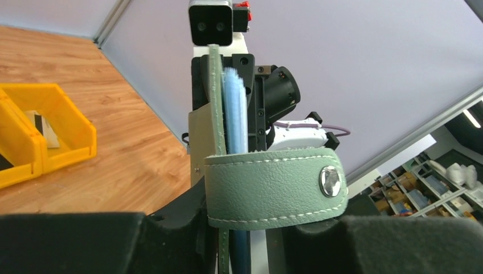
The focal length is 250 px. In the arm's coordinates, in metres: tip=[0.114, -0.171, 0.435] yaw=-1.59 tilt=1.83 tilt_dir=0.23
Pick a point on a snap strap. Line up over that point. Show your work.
Snap strap: at (274, 185)
Where the gripper would land: below the picture
Gap right in the picture ≈ -0.025 m
Gap up in the picture ≈ -0.068 m (as if seen from straight overhead; perspective puts the point's pixel above the landing spot)
Picture right, in the arm's axes = (cos(yaw), sin(yaw)) = (cos(-1.59), sin(-1.59)) = (-0.019, -1.000)
Picture up, in the arm's axes = (-sin(yaw), cos(yaw)) = (1.000, -0.019)
Move = gap right × picture right + gap up × picture up = -0.025 × (-0.019, -1.000) + (-0.068) × (1.000, -0.019) = (-0.068, 0.026) m
New position = tip + move = (0.114, -0.171) + (-0.068, 0.026) = (0.046, -0.145) m
Length of the move = √((-0.068)² + 0.026²) = 0.073 m
Lined up to begin with (within 0.02 m)? 0.073 ≥ 0.02, so no
